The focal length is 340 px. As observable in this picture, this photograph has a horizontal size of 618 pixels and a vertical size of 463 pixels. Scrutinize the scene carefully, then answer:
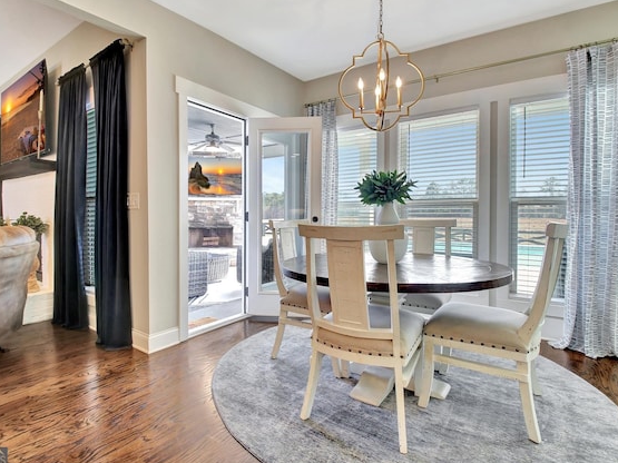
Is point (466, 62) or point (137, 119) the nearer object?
point (137, 119)

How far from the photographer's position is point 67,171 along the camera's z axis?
317 cm

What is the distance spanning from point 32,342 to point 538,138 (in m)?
4.73

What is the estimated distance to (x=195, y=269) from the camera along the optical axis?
4332 millimetres

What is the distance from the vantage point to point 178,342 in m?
2.81

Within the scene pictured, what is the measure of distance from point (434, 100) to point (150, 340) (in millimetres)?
3419

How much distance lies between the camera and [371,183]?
2219 millimetres

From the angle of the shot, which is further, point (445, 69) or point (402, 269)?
point (445, 69)

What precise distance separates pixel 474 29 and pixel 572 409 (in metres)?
3.08

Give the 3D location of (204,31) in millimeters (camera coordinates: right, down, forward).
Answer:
(-944, -1792, 3016)

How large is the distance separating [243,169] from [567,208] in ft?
9.74

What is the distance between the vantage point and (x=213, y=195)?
16.7 ft

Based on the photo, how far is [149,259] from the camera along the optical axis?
262 centimetres

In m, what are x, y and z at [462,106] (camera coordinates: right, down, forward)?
(1.47, -1.20, 3.35)

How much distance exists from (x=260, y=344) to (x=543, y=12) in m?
3.63

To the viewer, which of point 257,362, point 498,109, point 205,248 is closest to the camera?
point 257,362

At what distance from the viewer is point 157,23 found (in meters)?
2.64

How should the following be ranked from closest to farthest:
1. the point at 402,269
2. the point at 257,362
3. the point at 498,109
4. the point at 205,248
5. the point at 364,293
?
the point at 364,293, the point at 402,269, the point at 257,362, the point at 498,109, the point at 205,248

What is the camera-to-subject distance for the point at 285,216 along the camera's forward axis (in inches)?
146

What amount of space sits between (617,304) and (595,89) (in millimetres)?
1657

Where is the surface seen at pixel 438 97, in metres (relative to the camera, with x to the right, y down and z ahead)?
(1.28, -1.34, 3.47)

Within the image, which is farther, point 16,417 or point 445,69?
point 445,69

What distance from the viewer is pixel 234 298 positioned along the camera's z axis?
15.0 feet
